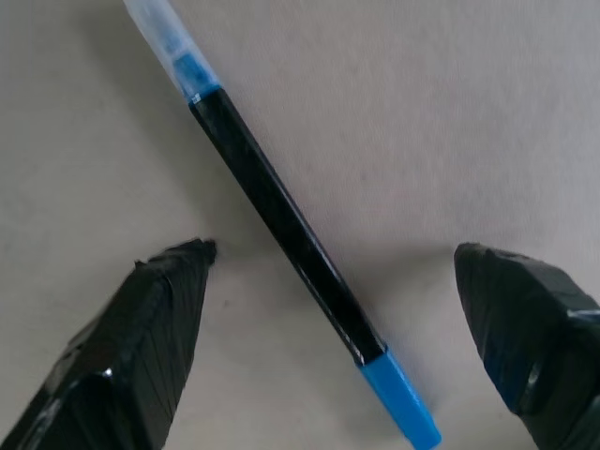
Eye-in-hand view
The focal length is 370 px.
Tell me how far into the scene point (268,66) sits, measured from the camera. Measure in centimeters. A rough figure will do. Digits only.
9
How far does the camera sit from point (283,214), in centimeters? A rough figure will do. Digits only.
9
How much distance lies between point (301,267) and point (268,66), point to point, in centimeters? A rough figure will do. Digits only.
5
